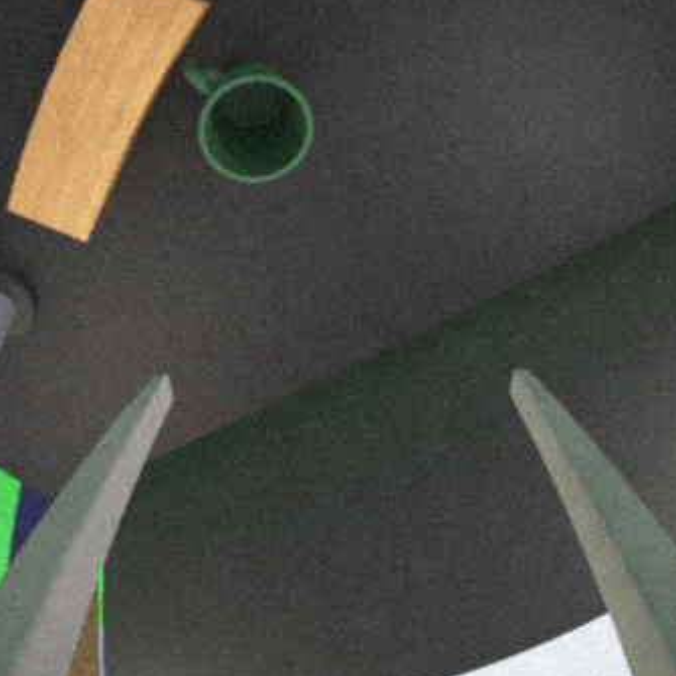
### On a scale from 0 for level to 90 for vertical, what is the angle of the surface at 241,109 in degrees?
0

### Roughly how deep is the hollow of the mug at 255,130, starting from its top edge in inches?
3.9

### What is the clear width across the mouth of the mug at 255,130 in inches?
2.7

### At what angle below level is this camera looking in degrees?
45

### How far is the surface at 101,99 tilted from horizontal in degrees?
0

